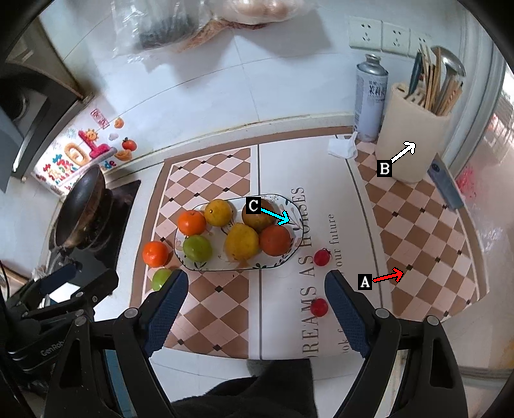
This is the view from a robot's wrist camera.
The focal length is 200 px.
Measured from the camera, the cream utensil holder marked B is 11.3 inches away.
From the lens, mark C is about 15.6 inches away.
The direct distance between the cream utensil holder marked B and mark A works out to 10.1 inches.
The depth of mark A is 11.7 inches.
